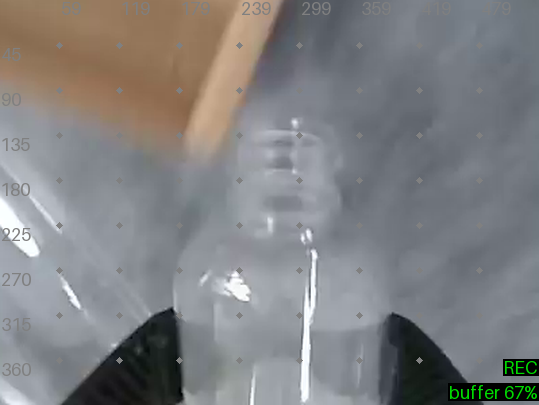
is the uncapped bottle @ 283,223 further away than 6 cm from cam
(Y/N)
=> Y.
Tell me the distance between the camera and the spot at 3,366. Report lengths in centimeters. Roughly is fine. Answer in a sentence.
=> In this image, the depth of the spot at 3,366 is roughly 16 cm.
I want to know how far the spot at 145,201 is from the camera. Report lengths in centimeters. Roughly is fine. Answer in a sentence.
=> In camera coordinates, the spot at 145,201 has a depth of 15 cm.
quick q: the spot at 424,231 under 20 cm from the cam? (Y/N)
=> Y.
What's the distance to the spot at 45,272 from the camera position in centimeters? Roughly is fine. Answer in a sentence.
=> Measured from the camera, the spot at 45,272 is 15 cm away.
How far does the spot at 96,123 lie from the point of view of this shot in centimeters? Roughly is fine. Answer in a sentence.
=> Measured from the camera, the spot at 96,123 is 14 cm away.
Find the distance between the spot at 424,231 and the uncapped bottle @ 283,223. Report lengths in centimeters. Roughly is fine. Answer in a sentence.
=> Measured point to point, the spot at 424,231 and the uncapped bottle @ 283,223 are 4 cm apart.
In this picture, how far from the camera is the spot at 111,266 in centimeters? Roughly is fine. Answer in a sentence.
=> Relative to the camera, the spot at 111,266 sits at a depth of 15 cm.
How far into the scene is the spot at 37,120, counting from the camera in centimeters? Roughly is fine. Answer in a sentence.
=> The camera is separated from the spot at 37,120 by 14 cm.
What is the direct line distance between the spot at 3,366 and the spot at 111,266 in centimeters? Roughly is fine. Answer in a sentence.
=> Going straight from the spot at 3,366 to the spot at 111,266 covers 4 cm.
